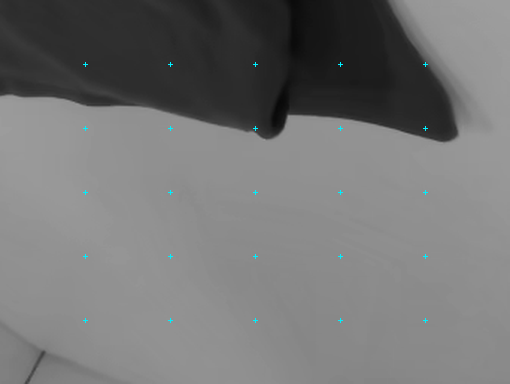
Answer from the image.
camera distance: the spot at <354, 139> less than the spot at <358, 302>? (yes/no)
Yes.
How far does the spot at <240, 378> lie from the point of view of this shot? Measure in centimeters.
85.5
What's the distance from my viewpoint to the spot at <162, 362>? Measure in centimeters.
96.1
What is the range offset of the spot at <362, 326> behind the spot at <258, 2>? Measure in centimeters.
28.9
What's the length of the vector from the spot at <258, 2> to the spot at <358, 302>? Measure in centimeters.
28.8
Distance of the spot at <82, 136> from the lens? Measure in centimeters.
49.7
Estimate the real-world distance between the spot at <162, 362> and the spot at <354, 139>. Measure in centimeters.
64.3
